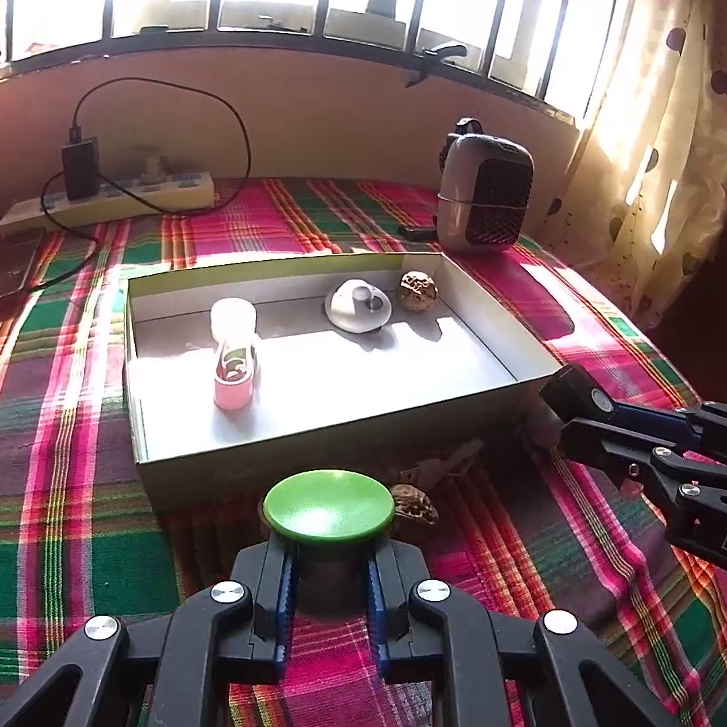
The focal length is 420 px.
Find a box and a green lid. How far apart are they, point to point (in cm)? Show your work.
Box: at (339, 399), depth ≈ 23.2 cm
Green lid: at (312, 506), depth ≈ 10.0 cm
Gap in the image plane ≈ 3.0 cm
Depth gap = 23.2 − 10.0 = 13.2 cm
Distance = √(gap in the image plane² + depth gap²) = √(3.0² + 13.2²) = 13.5 cm
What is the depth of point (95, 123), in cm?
37.7
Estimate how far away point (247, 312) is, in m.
0.247
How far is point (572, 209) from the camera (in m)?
0.665
